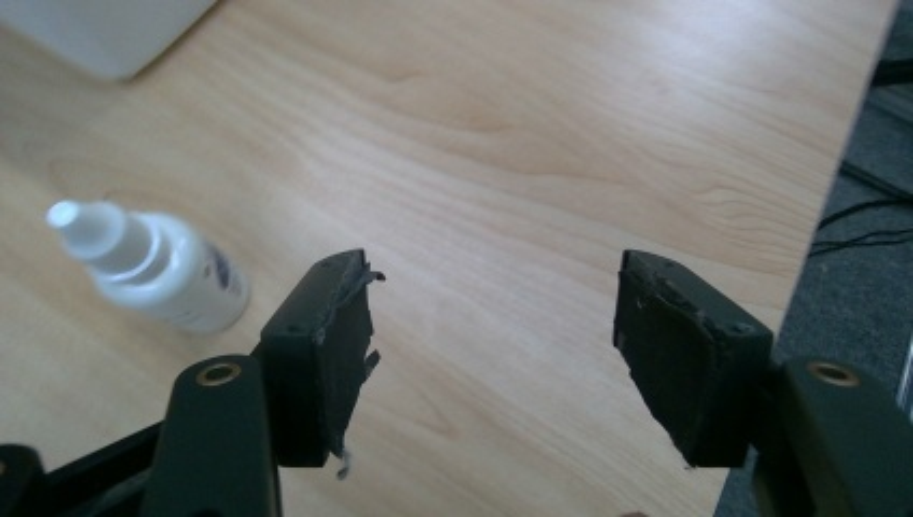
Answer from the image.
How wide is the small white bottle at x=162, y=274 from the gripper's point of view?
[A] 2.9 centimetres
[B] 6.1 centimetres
[A]
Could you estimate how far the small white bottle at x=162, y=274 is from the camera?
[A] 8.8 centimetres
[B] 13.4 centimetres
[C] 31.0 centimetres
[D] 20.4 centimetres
[B]
